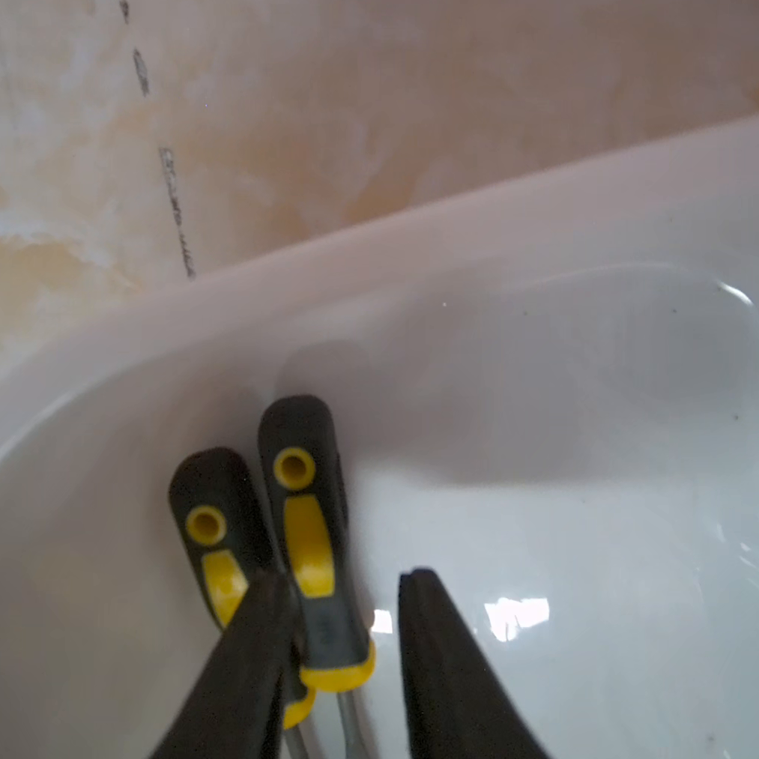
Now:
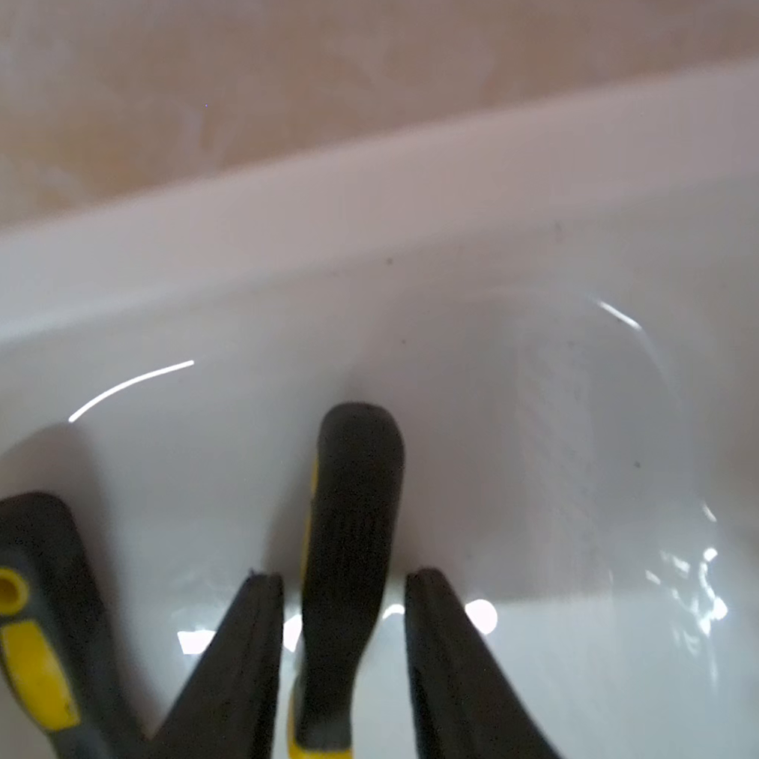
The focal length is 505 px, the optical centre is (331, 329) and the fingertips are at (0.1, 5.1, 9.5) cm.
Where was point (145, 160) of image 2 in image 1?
[319, 164]
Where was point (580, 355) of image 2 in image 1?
[684, 317]
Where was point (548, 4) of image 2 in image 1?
[669, 19]
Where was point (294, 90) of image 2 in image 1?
[446, 101]
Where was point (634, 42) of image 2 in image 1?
[745, 48]
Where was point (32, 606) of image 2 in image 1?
[229, 537]
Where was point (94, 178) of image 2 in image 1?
[275, 180]
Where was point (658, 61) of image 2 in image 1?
out of view
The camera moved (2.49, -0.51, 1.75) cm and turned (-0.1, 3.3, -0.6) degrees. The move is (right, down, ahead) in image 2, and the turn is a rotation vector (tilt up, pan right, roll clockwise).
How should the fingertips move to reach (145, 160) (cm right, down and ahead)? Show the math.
Same point in image 1: (319, 164)
Lens distortion: small
Corrected for the turn = (319, 164) rotated by (0.1, -3.3, 0.6) degrees = (292, 162)
Shift in x = 292 − 145 = 147 px
Pixels from centre = 292 − 331 = -39 px
Depth = (focal length × move right − pixels from centre × move ahead) / shift = (505 × 2.49 − (-39) × 1.75) / 147 = (1257.45 − (-68.25)) / 147 = 1325.7 / 147 = 9.0 cm
Right of the camera ≈ -3.3 cm
Down from the camera ≈ -2.8 cm
Offset = (right, down, depth) − fingertips = (-3.3, -2.8, 9.0) − (0.1, 5.1, 9.5) = (-3.4, -7.9, -0.5) cm
Is that point where the fingertips would close? no
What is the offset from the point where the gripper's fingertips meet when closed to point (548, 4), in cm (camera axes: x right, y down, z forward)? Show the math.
Same point in image 1: (669, 19)
Lens distortion: small
Corrected for the turn = (669, 19) rotated by (0.1, -3.3, 0.6) degrees = (632, 32)
Shift in x = 632 − 548 = 84 px
Pixels from centre = 632 − 331 = 301 px
Depth = (focal length × move right − pixels from centre × move ahead) / shift = (505 × 2.49 − 301 × 1.75) / 84 = (1257.45 − 526.75) / 84 = 730.7 / 84 = 8.7 cm
Right of the camera ≈ 3.8 cm
Down from the camera ≈ -5.3 cm
Offset = (right, down, depth) − fingertips = (3.8, -5.3, 8.7) − (0.1, 5.1, 9.5) = (3.7, -10.4, -0.8) cm
Is that point where the fingertips would close? no
